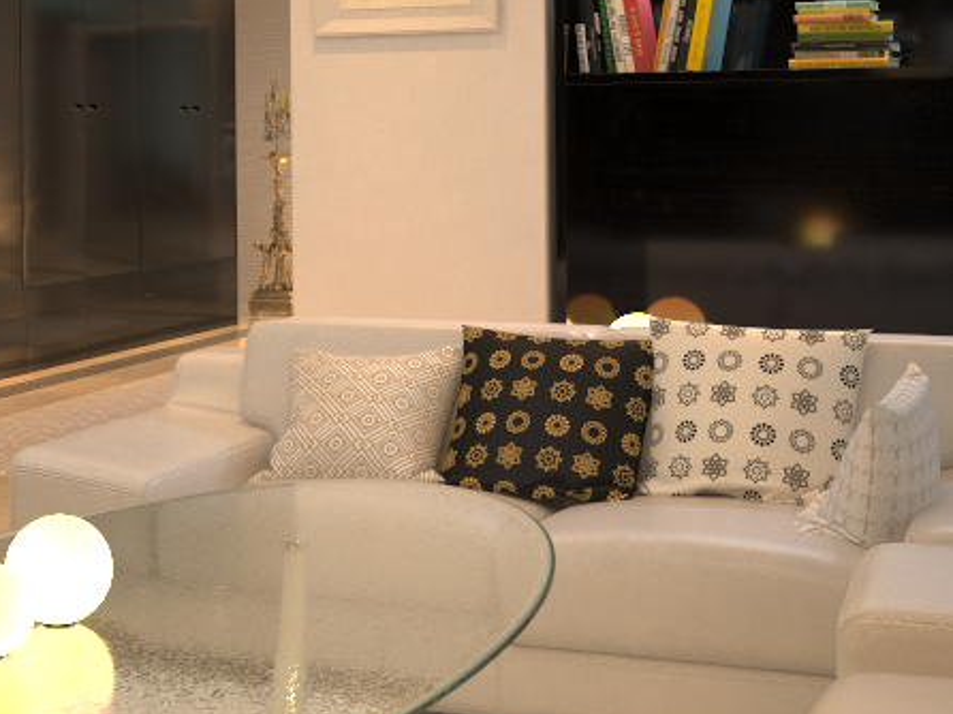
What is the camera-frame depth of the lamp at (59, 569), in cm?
254.1
